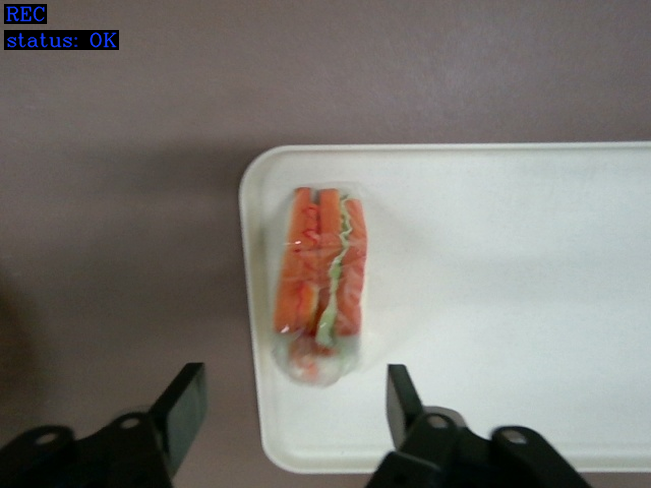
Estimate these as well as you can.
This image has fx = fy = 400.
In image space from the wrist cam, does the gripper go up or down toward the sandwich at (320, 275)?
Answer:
up
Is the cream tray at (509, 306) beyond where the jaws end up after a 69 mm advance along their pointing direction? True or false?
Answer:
true
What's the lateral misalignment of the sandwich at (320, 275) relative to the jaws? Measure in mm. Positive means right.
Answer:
9
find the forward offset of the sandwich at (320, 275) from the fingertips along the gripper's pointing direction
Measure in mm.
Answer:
47
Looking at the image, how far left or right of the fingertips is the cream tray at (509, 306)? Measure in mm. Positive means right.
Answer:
146
